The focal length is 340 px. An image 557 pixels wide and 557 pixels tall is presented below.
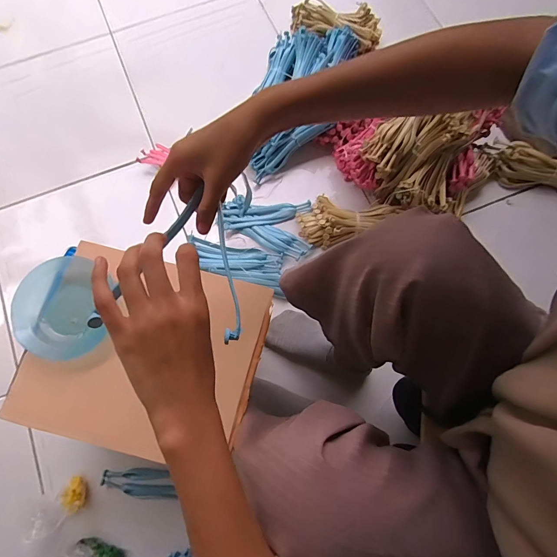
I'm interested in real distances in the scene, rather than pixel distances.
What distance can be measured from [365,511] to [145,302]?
0.213 meters

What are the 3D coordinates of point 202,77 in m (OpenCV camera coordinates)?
(-0.255, -0.670, 1.157)

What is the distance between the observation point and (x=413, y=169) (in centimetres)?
68.3

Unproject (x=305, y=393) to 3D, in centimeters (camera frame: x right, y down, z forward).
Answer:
(5.1, 22.4, 66.0)

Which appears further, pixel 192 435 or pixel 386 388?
pixel 386 388

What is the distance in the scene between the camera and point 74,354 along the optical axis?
1.349ft

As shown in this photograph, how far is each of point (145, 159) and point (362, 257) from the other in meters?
0.609

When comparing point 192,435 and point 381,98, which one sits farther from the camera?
point 381,98

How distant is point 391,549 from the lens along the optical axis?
0.246 m

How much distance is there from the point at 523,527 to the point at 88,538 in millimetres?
643

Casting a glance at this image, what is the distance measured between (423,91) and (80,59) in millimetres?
946

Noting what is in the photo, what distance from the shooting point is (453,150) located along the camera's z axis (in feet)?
2.128

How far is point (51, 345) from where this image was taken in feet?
1.333

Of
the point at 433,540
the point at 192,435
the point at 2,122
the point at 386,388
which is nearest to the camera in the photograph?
the point at 192,435

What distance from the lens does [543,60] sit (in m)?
0.241

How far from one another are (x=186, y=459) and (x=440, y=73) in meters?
0.333

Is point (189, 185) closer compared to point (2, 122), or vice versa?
point (189, 185)

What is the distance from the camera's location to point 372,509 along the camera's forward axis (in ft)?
0.807

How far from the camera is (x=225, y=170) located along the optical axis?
290 mm

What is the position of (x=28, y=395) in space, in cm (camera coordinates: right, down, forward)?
(-29.6, 13.8, 38.4)

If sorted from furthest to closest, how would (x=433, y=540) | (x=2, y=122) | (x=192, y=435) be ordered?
(x=2, y=122) → (x=433, y=540) → (x=192, y=435)

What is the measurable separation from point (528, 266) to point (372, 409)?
43.7cm

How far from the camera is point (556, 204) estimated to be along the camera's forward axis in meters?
0.740
